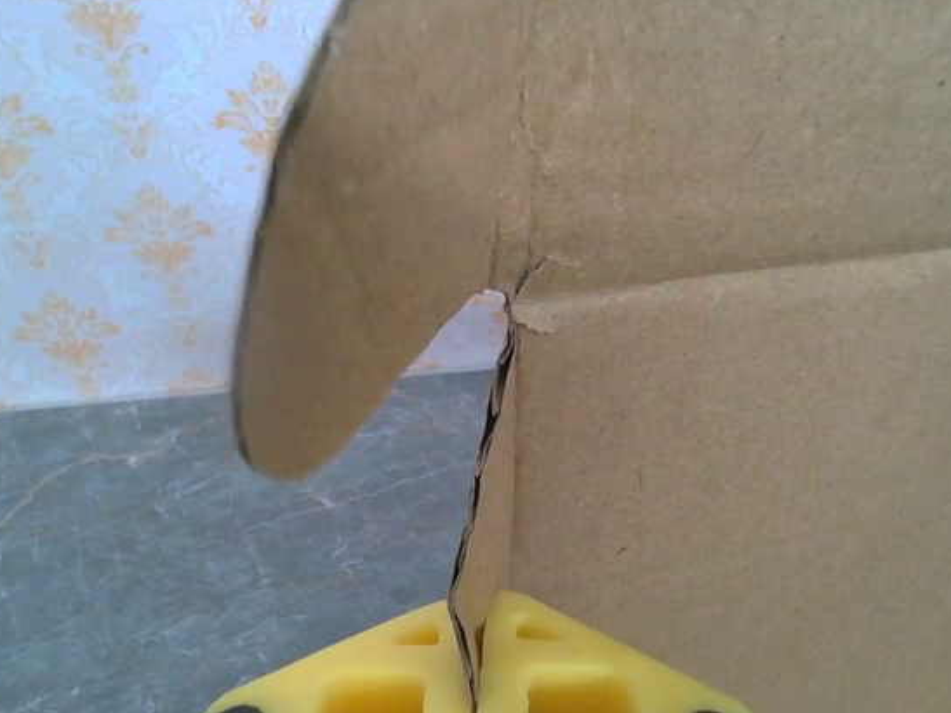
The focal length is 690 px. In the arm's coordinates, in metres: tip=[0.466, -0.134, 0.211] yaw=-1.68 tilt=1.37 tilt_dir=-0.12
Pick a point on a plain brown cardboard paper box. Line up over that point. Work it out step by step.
Plain brown cardboard paper box: pixel (739, 185)
Going straight down, the gripper lands at: (474, 635)
Offset right in the image ≈ 0.033 m
Offset up in the image ≈ 0.034 m
Image right, in the arm's axes = (cos(yaw), sin(yaw)) = (cos(-1.68), sin(-1.68)) = (-0.109, -0.994)
Image up, in the arm's axes = (-sin(yaw), cos(yaw)) = (0.994, -0.109)
Move = offset right × image right + offset up × image up = 0.033 × (-0.109, -0.994) + 0.034 × (0.994, -0.109) = (0.030, -0.037) m
New position = tip + move = (0.466, -0.134) + (0.030, -0.037) = (0.496, -0.171) m
Length of the move = √(0.030² + (-0.037)²) = 0.048 m
Lined up to begin with (within 0.02 m)? 0.048 ≥ 0.02, so no
